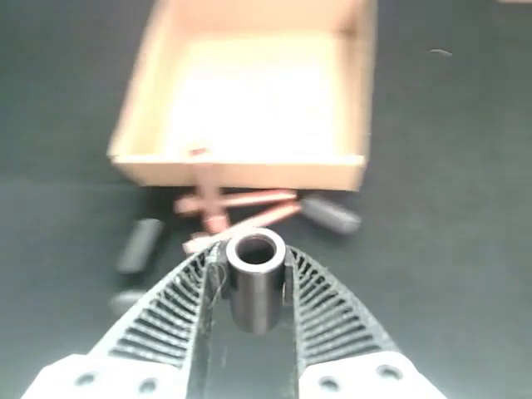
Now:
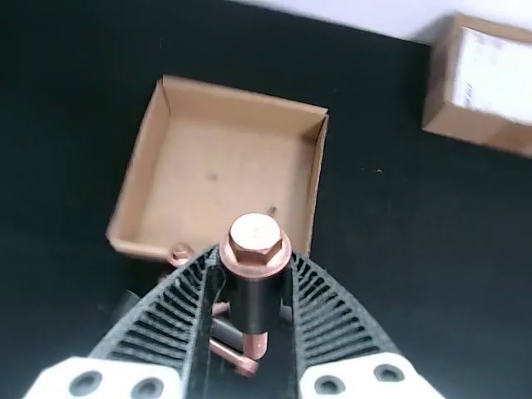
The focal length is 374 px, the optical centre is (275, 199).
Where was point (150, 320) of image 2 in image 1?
on the gripper
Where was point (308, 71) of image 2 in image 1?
out of view
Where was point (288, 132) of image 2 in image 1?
[321, 26]
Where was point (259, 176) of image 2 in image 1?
[290, 79]
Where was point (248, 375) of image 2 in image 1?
hidden
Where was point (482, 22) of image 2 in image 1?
out of view
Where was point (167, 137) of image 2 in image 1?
[177, 51]
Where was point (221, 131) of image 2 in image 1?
[240, 38]
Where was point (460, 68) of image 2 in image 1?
out of view
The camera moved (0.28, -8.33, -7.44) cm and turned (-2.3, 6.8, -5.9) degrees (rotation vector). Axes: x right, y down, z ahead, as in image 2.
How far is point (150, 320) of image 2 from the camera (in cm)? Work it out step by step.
Same point in image 1: it moves with the camera, so can't triangulate
Depth ≈ 9.3 cm
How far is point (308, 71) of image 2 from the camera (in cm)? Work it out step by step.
Same point in image 1: out of view, so can't triangulate
Depth ≈ 41.6 cm
